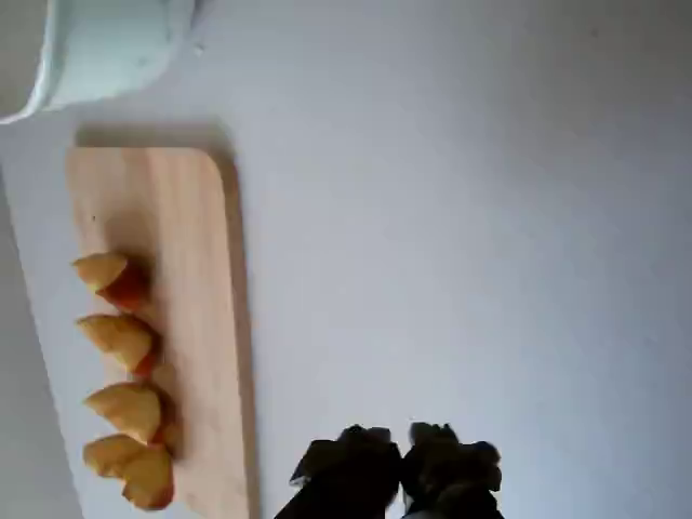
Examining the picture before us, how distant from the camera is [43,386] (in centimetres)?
42.4

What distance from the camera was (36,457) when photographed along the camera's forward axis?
17.04 inches

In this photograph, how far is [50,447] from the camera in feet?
1.450
